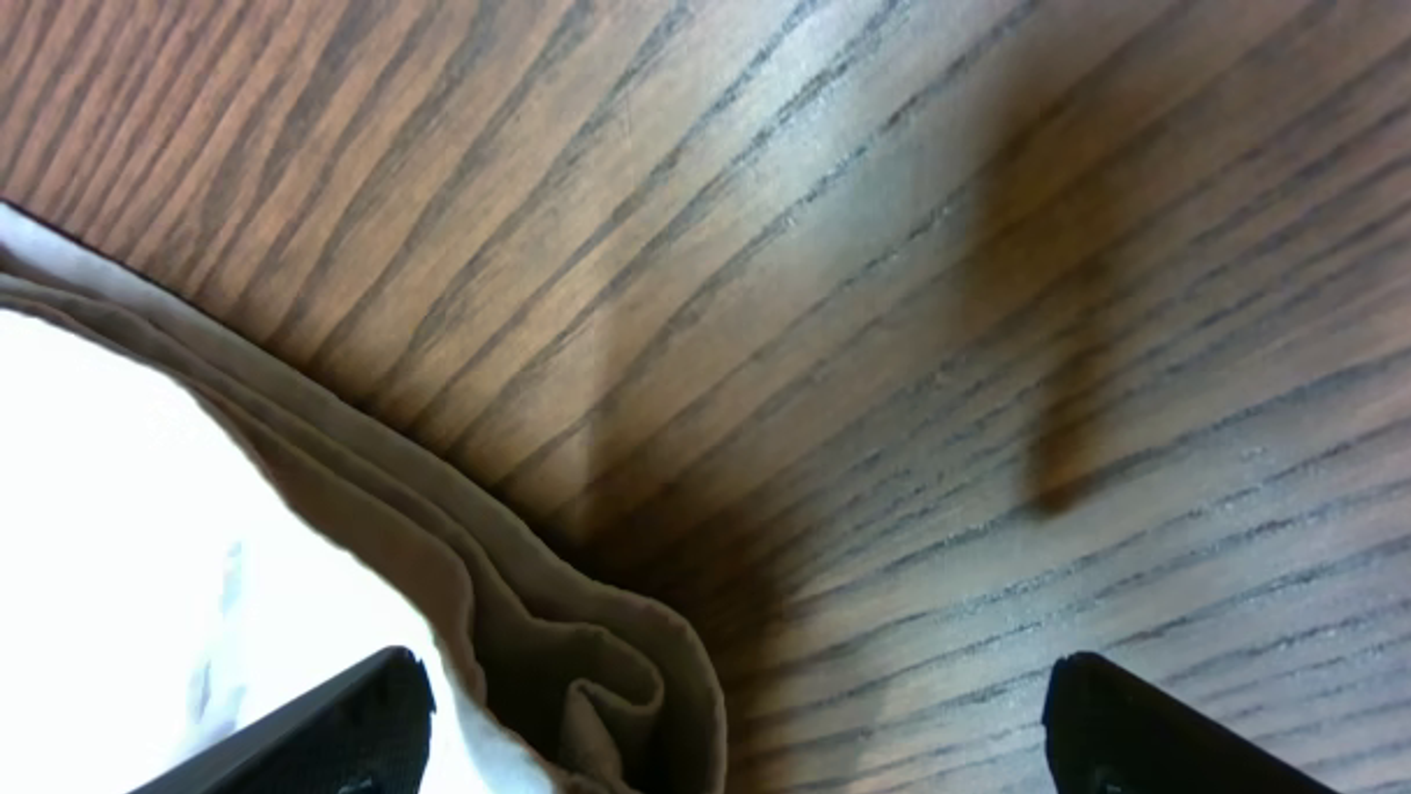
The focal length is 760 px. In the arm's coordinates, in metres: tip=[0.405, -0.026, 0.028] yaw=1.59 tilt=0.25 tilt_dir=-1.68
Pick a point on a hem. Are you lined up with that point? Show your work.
Hem: pixel (590, 683)
Going straight down, the gripper lands at: (788, 543)
Error right in the picture ~ -0.032 m
Error up in the picture ~ -0.025 m
Picture right, in the arm's axes = (cos(yaw), sin(yaw)) = (cos(1.59), sin(1.59)) = (-0.019, 1.000)
Picture up, in the arm's axes = (-sin(yaw), cos(yaw)) = (-1.000, -0.019)
Move = error right * picture right + error up * picture up = -0.032 * (-0.019, 1.000) + (-0.025) * (-1.000, -0.019) = (0.026, -0.032) m
Goal = tip + move = (0.405, -0.026) + (0.026, -0.032) = (0.431, -0.058) m
Distance to move = sqrt(0.026**2 + (-0.032)**2) = 0.041 m
Lined up (within 0.02 m)? 0.041 >= 0.02, so no
